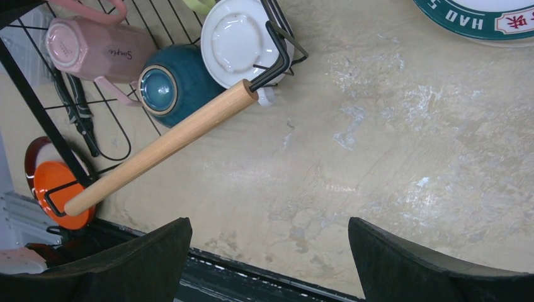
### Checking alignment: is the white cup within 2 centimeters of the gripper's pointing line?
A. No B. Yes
A

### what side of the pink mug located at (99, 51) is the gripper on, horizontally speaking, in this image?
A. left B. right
B

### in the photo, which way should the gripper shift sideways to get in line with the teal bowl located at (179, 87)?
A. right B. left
B

